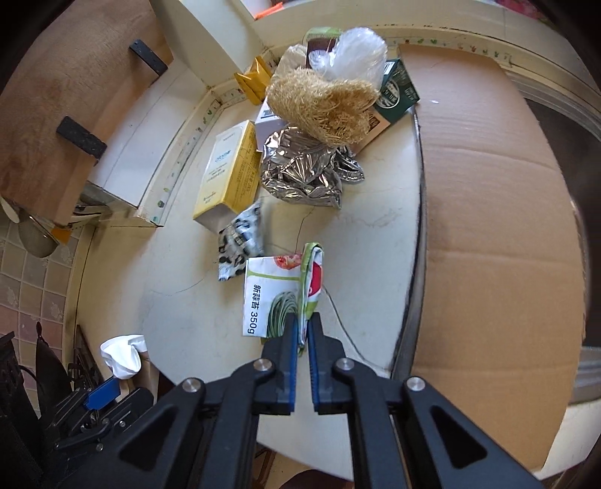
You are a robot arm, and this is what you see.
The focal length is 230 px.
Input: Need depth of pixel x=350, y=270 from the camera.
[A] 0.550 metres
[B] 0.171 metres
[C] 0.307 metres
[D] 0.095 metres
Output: B
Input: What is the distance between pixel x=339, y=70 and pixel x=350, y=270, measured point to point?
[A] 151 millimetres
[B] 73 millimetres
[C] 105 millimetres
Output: A
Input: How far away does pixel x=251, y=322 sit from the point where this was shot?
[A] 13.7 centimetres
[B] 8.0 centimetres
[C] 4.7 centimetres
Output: A
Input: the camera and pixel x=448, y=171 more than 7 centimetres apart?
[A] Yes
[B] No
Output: A
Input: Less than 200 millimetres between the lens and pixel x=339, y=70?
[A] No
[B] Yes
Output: B
